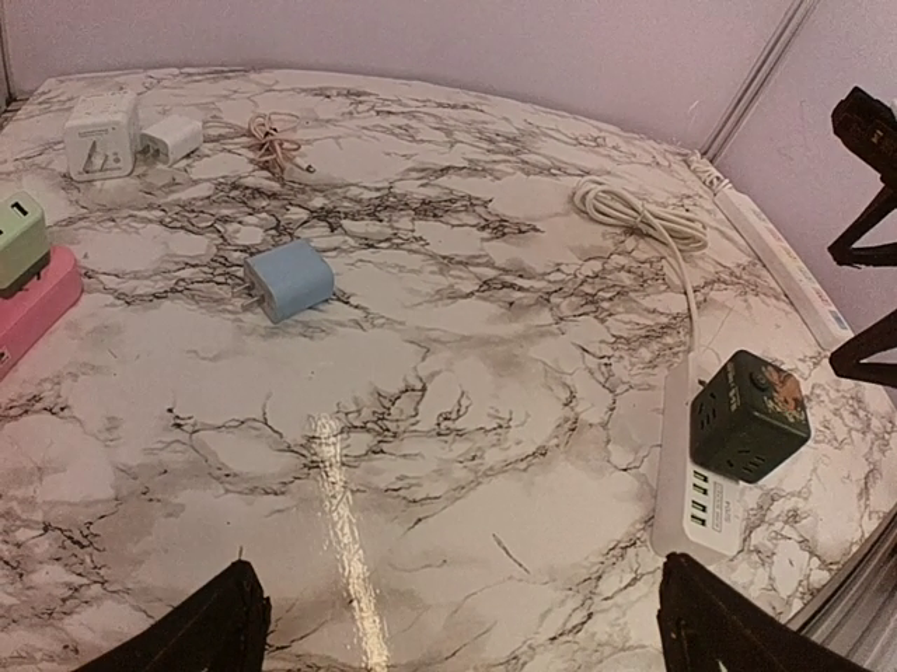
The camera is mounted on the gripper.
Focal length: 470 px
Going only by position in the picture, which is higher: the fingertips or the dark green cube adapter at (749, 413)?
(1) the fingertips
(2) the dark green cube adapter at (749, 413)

2

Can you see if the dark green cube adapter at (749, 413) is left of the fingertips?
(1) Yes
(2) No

2

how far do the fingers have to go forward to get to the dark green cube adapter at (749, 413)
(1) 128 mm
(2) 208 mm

1

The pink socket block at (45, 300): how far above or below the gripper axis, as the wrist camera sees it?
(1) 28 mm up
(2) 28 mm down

1

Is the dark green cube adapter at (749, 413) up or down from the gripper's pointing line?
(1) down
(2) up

1

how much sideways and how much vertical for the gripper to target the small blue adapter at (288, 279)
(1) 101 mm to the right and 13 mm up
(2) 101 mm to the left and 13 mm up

2

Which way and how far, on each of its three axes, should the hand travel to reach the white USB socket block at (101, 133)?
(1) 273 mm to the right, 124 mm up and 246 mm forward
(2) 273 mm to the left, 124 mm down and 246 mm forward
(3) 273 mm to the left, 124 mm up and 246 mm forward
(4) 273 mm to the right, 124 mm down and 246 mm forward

3

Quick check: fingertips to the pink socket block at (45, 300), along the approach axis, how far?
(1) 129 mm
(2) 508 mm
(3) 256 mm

1

